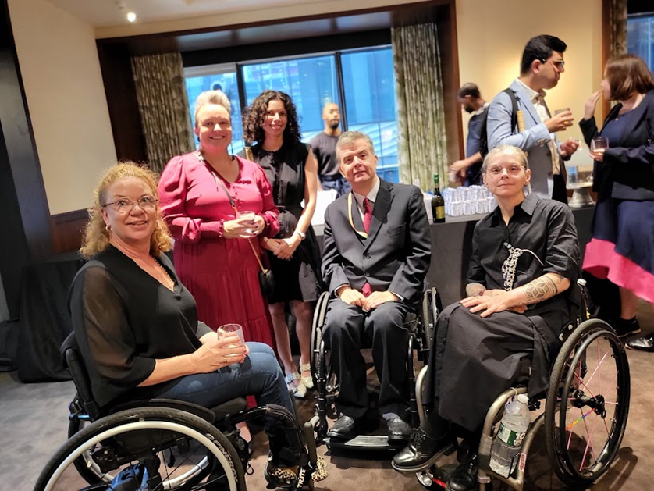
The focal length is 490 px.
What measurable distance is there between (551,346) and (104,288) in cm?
140

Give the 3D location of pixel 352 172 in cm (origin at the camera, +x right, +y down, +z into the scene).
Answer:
(11, -32, 214)

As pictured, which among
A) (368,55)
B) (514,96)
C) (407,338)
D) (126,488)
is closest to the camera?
(126,488)

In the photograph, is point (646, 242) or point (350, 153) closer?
point (350, 153)

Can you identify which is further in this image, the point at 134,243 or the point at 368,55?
the point at 368,55

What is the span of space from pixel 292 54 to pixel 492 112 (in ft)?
12.9

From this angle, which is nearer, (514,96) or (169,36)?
(514,96)

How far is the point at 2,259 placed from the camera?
3.58 meters

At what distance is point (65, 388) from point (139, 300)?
6.92 feet

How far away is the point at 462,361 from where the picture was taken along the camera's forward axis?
5.22 feet

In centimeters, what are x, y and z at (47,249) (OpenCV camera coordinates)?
(-216, 3, 378)

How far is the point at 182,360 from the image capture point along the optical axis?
1.43 m

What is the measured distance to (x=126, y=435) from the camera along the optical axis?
1.32 m

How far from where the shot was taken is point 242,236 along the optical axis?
6.62 feet

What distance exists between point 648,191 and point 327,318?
5.97 ft

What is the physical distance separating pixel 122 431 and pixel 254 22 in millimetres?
4615

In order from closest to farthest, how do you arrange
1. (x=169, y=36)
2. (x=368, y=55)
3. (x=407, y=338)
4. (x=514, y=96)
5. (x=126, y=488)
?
1. (x=126, y=488)
2. (x=407, y=338)
3. (x=514, y=96)
4. (x=169, y=36)
5. (x=368, y=55)

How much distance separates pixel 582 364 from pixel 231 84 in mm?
5792

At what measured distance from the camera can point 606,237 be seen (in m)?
2.72

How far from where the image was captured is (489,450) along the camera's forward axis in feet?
4.95

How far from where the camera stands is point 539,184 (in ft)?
8.40

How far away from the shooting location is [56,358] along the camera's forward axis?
318 centimetres

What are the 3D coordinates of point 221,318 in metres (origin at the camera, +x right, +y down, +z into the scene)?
(-0.46, 0.32, 2.13)
